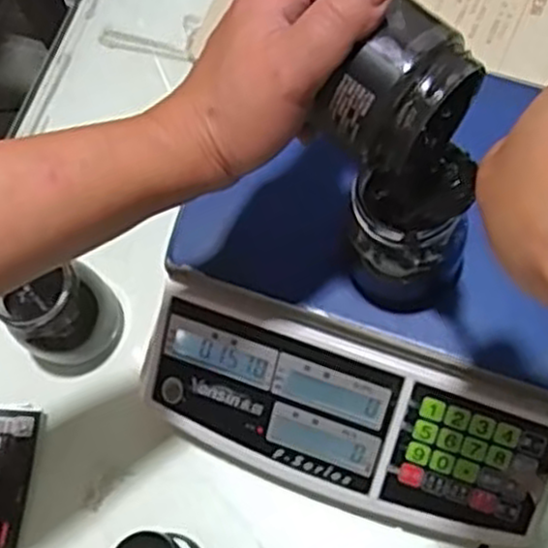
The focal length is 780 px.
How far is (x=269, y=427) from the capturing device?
49.4 cm

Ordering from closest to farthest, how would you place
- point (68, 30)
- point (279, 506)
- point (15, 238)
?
point (15, 238) < point (279, 506) < point (68, 30)

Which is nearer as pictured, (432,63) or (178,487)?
(432,63)

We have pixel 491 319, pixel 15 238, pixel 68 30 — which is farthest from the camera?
pixel 68 30

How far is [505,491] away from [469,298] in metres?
0.118

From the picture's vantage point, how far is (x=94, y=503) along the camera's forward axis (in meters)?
0.546

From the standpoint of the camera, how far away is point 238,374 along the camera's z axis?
492mm

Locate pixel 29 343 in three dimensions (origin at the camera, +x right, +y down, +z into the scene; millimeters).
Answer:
(-164, 46, 543)

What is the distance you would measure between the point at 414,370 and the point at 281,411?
9.1 centimetres

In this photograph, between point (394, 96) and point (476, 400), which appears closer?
point (394, 96)

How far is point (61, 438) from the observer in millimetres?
560

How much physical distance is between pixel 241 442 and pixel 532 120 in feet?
1.166

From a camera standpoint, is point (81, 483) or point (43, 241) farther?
point (81, 483)

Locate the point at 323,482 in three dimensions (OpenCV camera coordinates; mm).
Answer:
(32, 131, 496)

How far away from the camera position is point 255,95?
0.959 feet

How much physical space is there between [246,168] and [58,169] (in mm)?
73

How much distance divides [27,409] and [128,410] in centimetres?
7.1

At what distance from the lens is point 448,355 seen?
437mm

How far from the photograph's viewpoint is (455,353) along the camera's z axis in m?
0.437

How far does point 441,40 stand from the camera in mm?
295

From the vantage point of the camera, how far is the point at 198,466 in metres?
0.549

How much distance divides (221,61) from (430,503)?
0.306m

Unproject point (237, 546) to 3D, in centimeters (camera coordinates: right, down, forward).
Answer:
(-2.3, 18.1, 53.1)
